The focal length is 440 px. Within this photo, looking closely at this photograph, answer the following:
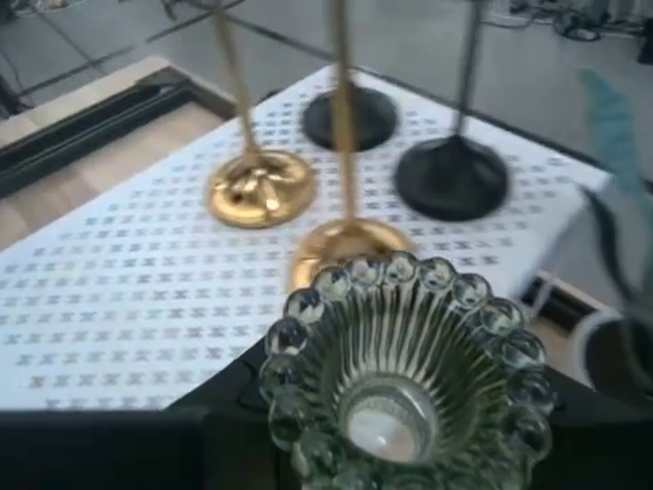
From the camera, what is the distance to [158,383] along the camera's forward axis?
19.5cm

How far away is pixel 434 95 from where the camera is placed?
220.3cm

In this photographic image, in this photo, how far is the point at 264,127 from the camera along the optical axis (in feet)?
1.045

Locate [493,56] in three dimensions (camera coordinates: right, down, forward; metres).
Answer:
(0.913, -1.031, 2.414)

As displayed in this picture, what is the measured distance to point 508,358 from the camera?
2.83 inches

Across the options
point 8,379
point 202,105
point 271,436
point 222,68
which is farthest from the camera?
point 222,68

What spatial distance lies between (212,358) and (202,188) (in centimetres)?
12.0

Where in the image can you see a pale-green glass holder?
(403, 388)

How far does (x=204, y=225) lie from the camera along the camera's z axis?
0.258 metres

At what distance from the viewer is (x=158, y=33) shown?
2.951 m

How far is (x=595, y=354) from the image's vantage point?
275 millimetres

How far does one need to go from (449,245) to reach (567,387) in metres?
0.171

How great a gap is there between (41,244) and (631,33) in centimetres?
307.4

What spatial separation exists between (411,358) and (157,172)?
0.256 metres

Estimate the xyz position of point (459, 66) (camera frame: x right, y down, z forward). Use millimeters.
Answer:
(715, -963, 2380)

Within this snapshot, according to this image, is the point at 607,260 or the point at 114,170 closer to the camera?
the point at 607,260

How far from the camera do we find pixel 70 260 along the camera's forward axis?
248mm

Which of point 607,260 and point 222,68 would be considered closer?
point 607,260
